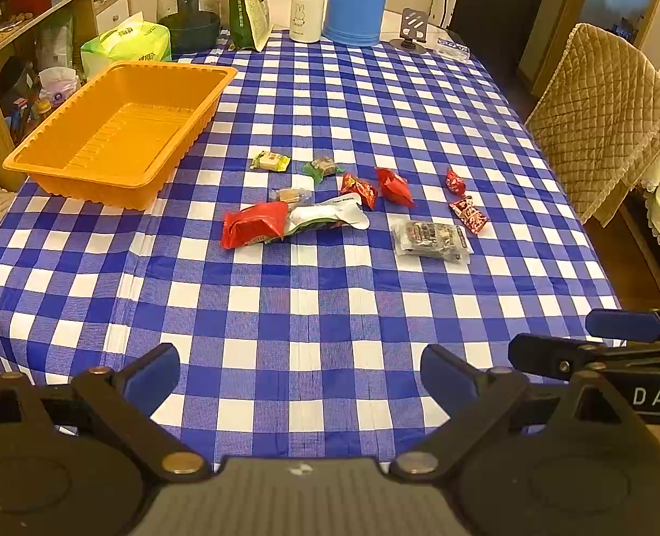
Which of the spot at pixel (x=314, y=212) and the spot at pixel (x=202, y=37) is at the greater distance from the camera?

The spot at pixel (x=202, y=37).

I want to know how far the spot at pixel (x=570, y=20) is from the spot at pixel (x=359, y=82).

2639 mm.

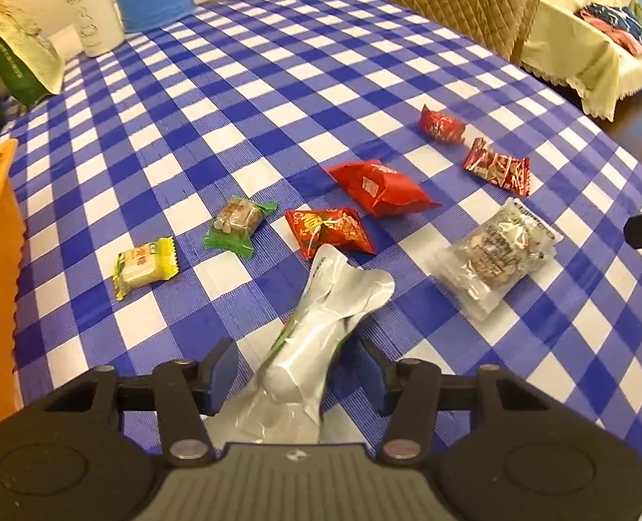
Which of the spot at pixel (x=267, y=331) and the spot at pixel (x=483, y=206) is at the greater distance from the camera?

The spot at pixel (x=483, y=206).

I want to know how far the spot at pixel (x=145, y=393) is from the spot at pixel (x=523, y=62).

2067 mm.

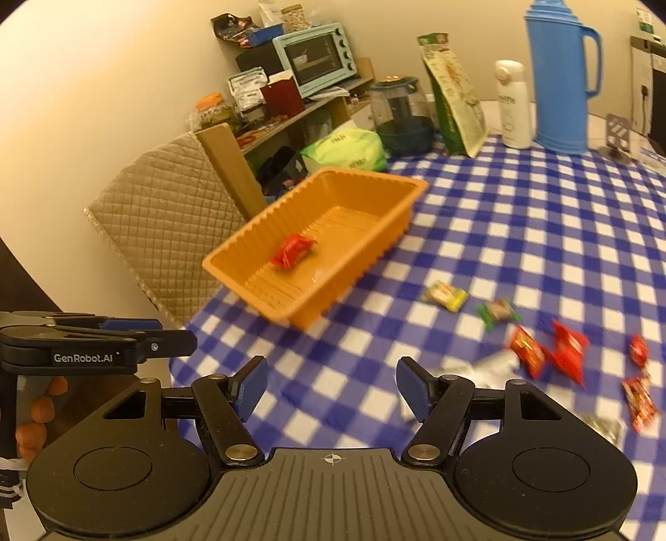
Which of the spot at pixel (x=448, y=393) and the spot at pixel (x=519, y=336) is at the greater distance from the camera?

The spot at pixel (x=519, y=336).

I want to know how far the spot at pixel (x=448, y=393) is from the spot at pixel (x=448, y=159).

575 mm.

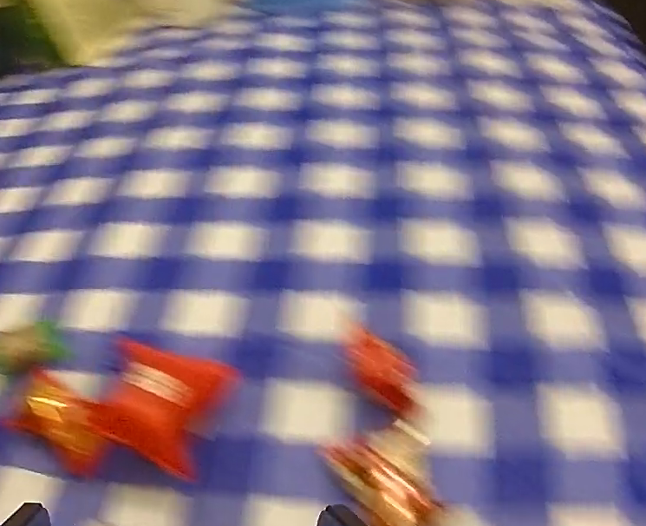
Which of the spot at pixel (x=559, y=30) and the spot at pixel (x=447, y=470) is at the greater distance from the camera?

The spot at pixel (x=559, y=30).

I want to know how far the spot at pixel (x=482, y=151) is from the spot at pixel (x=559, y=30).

241 mm.

